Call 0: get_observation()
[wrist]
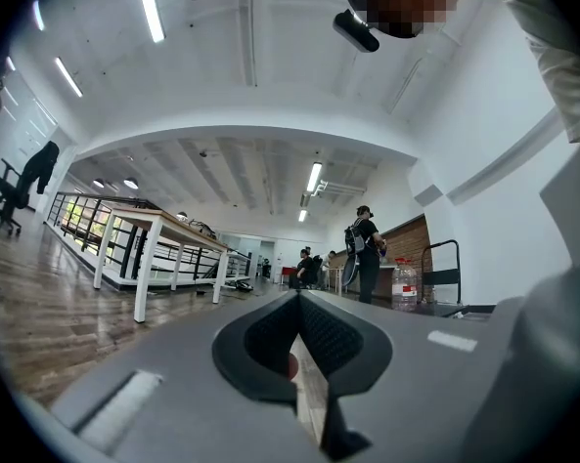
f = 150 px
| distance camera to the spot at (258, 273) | 23.50 m |
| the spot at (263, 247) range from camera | 24.24 m |
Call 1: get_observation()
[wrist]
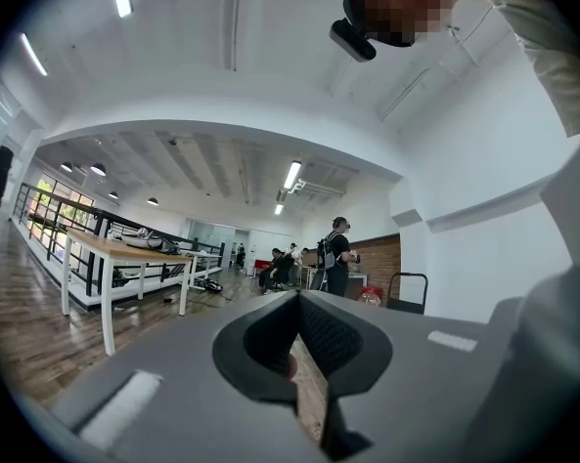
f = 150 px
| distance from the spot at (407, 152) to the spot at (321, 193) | 9.65 m |
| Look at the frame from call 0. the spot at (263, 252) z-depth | 24.11 m |
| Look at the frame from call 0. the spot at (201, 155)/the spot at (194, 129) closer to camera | the spot at (194, 129) |
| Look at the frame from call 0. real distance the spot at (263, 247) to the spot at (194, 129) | 19.56 m |
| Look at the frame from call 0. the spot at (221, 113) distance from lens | 6.70 m |
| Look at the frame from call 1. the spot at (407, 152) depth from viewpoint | 6.72 m |
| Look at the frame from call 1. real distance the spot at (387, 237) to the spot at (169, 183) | 28.10 m |
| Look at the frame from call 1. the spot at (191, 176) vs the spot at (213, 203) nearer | the spot at (191, 176) |
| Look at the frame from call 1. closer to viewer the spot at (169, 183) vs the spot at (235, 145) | the spot at (235, 145) |
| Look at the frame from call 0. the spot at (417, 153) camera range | 6.70 m |
